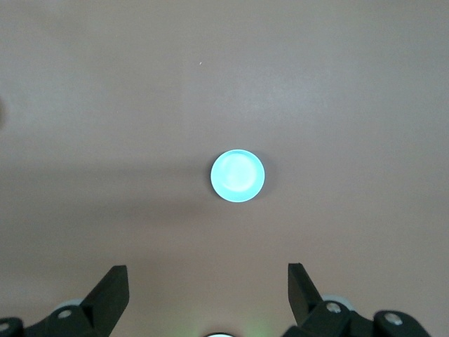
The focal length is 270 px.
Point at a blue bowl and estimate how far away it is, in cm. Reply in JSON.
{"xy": [238, 175], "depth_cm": 64.5}
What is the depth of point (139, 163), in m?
0.65
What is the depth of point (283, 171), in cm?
65.0
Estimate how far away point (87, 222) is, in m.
0.68
